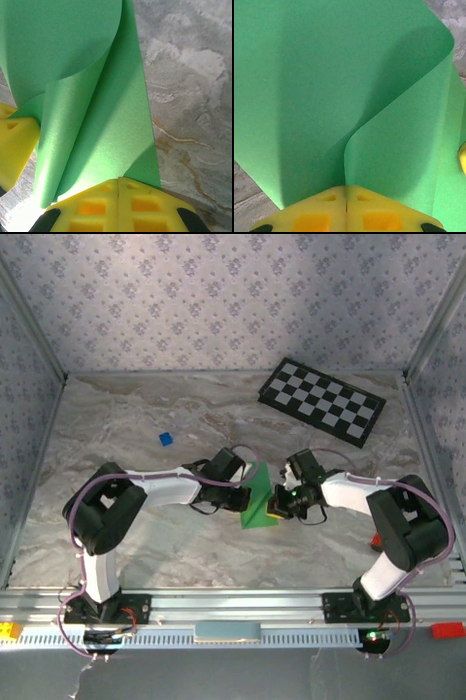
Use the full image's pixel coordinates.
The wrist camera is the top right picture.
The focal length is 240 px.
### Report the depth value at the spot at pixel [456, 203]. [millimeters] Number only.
122

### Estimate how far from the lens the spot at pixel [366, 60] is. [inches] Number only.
3.7

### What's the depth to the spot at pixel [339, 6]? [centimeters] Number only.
8.7

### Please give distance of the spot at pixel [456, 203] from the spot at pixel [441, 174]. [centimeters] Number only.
1.9

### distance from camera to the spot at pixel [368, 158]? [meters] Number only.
0.096

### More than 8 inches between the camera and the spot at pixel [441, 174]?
No.

